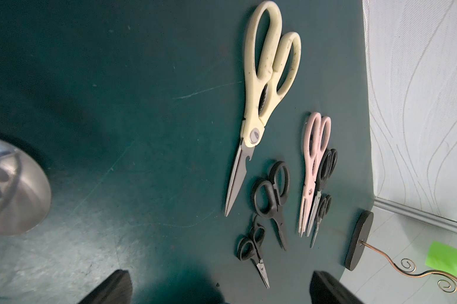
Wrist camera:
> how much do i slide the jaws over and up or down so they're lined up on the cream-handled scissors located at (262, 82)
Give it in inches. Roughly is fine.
2 in to the right, 3 in up
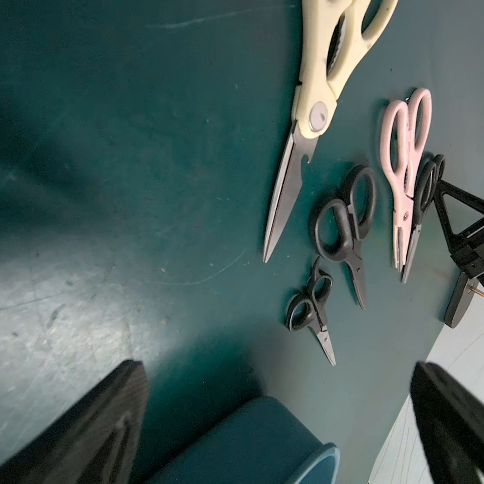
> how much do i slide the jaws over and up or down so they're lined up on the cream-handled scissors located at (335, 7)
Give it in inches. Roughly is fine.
1 in to the right, 4 in up
